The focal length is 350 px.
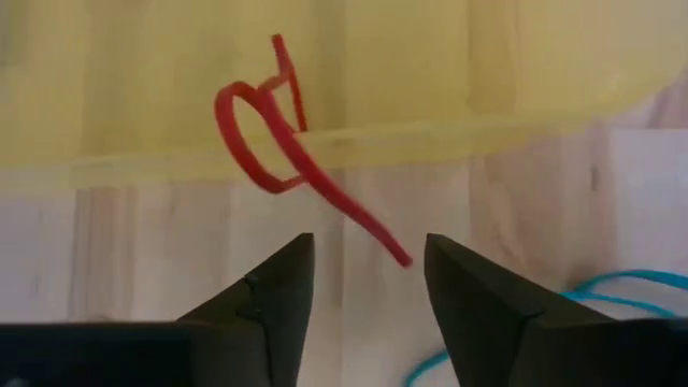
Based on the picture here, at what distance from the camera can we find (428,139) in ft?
0.412

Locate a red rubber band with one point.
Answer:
(273, 135)

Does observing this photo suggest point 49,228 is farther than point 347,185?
Yes

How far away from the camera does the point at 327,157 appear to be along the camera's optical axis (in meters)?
0.133

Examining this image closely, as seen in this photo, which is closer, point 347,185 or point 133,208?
point 347,185

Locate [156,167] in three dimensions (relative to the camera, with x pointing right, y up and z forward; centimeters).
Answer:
(-8.0, 1.1, 15.1)

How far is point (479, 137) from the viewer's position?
0.122 m

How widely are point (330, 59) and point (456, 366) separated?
0.370 ft

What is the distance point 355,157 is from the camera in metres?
0.131

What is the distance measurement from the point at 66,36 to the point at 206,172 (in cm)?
10.9

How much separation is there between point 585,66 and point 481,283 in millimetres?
92

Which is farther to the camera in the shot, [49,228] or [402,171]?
[49,228]

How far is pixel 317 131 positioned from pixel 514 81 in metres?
0.072

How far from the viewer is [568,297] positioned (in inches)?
4.34

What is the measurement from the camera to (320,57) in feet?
0.454

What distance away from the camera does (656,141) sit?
0.359ft

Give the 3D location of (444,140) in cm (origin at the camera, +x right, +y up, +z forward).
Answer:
(3.6, 1.9, 12.4)

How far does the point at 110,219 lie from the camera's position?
15.4 centimetres
